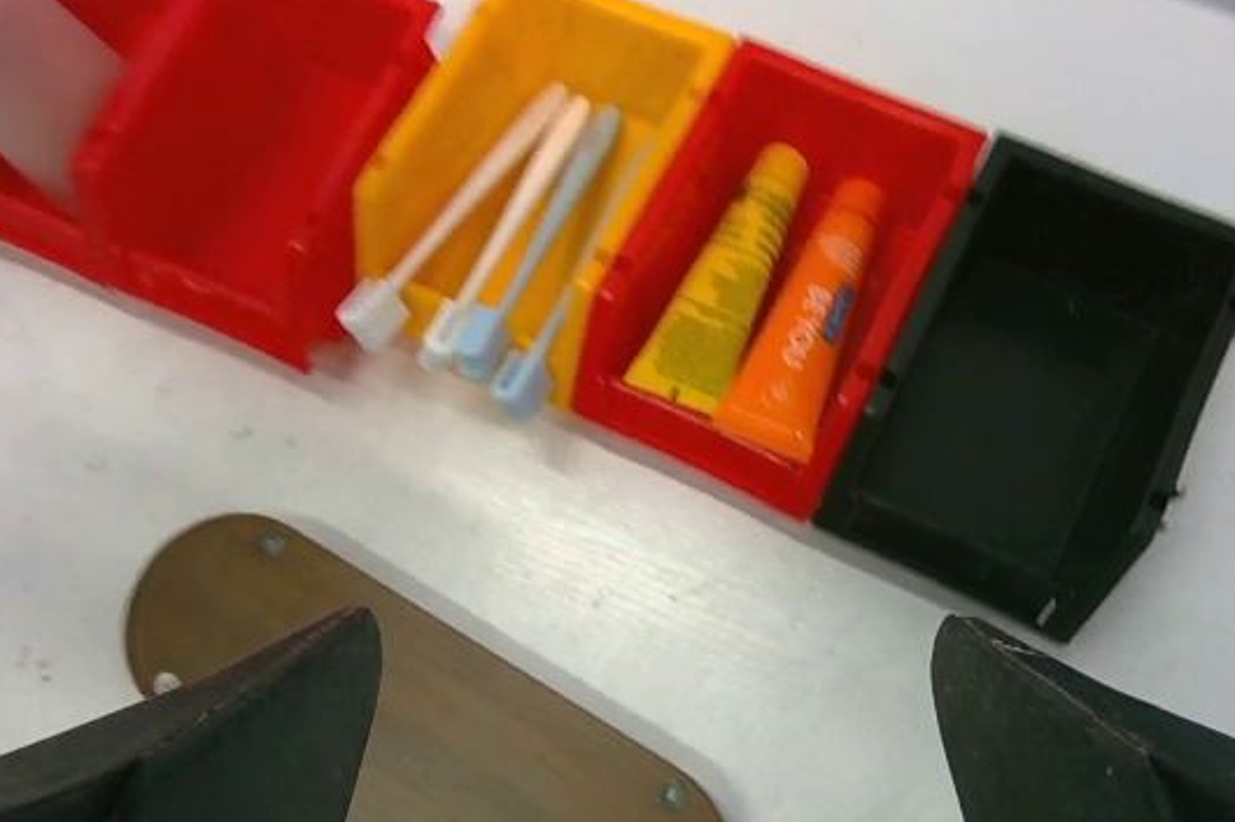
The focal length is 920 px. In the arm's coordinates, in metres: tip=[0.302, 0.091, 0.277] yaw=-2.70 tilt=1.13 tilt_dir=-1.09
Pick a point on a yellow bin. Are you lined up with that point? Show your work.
Yellow bin: at (544, 24)
Going straight down, the gripper lands at: (711, 716)
Offset right in the image ≈ -0.078 m
Offset up in the image ≈ 0.327 m
Image right, in the arm's axes = (cos(yaw), sin(yaw)) = (cos(-2.70), sin(-2.70)) = (-0.904, -0.427)
Image up, in the arm's axes = (-sin(yaw), cos(yaw)) = (0.427, -0.904)
Move = offset right × image right + offset up × image up = -0.078 × (-0.904, -0.427) + 0.327 × (0.427, -0.904) = (0.210, -0.262) m
New position = tip + move = (0.302, 0.091) + (0.210, -0.262) = (0.512, -0.171) m
Length of the move = √(0.210² + (-0.262)²) = 0.336 m
Lined up (within 0.02 m)? 0.336 ≥ 0.02, so no
